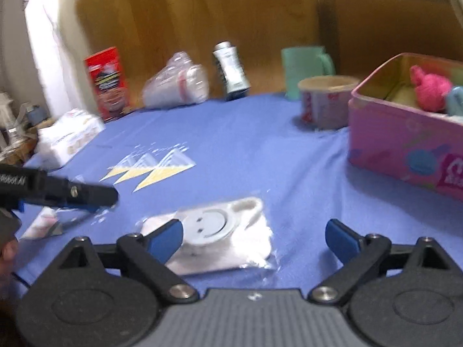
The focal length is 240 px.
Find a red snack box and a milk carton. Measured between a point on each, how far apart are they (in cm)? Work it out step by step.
Red snack box: pixel (107, 83), depth ≈ 51.3 cm
Milk carton: pixel (231, 70), depth ≈ 49.0 cm
Offset across the image ≈ 32.4 cm
Depth offset = 51.3 - 49.0 = 2.3 cm
Total distance = √(offset across the image² + depth offset²) = √(32.4² + 2.3²) = 32.5 cm
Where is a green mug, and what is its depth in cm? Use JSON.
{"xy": [305, 67], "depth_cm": 40.9}
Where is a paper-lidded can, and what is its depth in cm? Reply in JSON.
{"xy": [325, 106], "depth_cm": 28.8}
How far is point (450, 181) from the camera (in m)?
0.155
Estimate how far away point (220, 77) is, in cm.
49.7
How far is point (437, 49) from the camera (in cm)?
35.8
